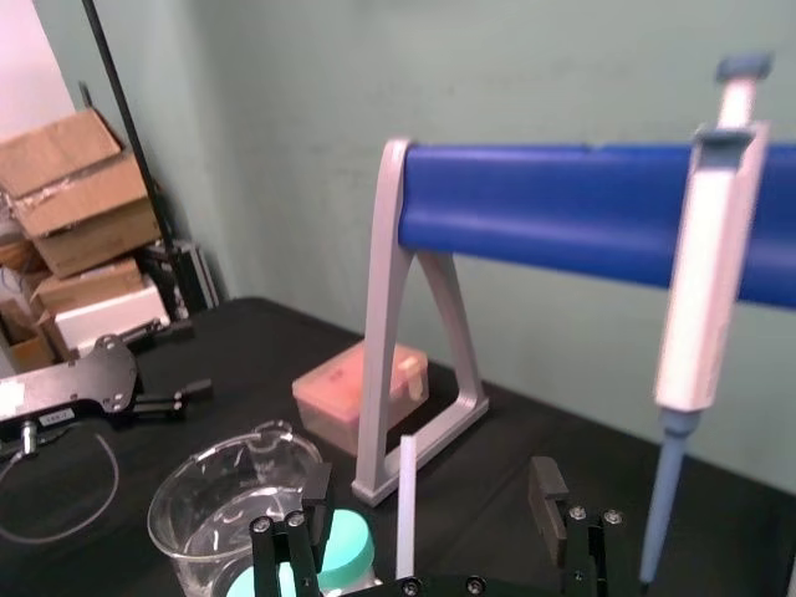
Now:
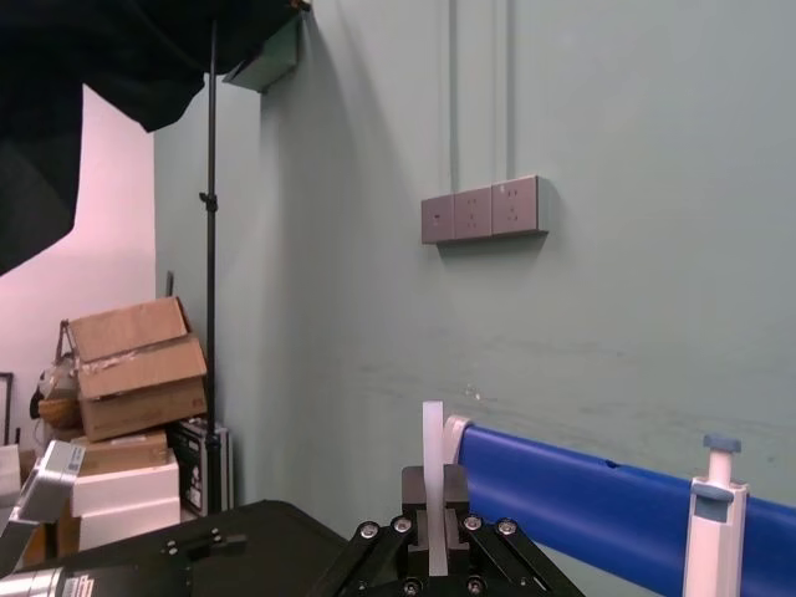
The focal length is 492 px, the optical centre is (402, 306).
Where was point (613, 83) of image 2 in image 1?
out of view
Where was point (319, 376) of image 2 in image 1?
[271, 168]
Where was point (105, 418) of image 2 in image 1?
[64, 254]
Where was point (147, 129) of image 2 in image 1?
out of view
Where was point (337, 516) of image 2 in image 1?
[322, 307]
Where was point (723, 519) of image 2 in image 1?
[736, 167]
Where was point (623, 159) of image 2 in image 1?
out of view
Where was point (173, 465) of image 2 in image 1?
[152, 289]
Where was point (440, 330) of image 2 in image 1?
[391, 83]
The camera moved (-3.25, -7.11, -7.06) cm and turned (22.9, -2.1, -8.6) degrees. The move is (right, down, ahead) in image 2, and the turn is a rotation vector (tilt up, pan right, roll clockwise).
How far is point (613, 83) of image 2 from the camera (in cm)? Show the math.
Match in image 1: out of view, so can't triangulate
Estimated depth ≈ 70.1 cm
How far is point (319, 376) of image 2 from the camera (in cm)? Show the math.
Match in image 1: (271, 168)
Lens distortion: small
Corrected for the turn = (271, 168) rotated by (-22.9, 2.1, 8.6) degrees = (301, 352)
Disparity in y = 352 - 376 = -24 px
Pixels from centre = 352 - 306 = 46 px
Depth = (focal length × move down - pixels from centre × move ahead) / disparity = (492 × (-7.11) - 46 × (-7.06)) / (-24) = (-3498.12 - (-324.76)) / (-24) = -3173.36 / (-24) = 132.2 cm
